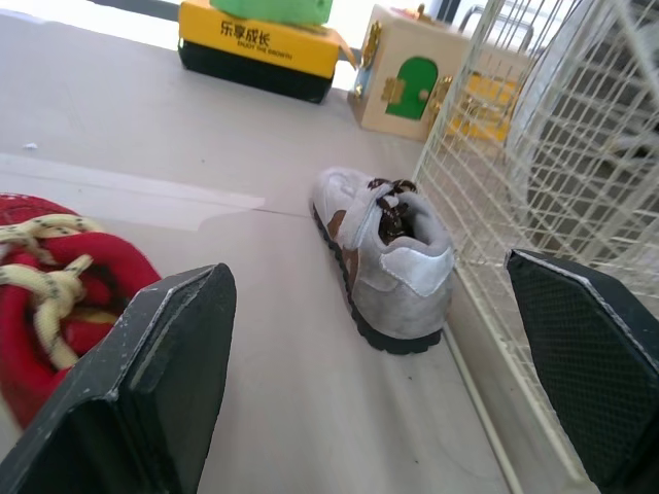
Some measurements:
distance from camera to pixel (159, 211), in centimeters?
~26.8 centimeters
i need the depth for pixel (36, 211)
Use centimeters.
~16.8 centimeters
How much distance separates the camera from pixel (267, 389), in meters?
~0.183 meters
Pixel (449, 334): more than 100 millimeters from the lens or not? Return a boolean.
true
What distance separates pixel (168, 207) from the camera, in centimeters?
~27.6 centimeters
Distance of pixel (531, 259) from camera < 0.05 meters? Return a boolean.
false
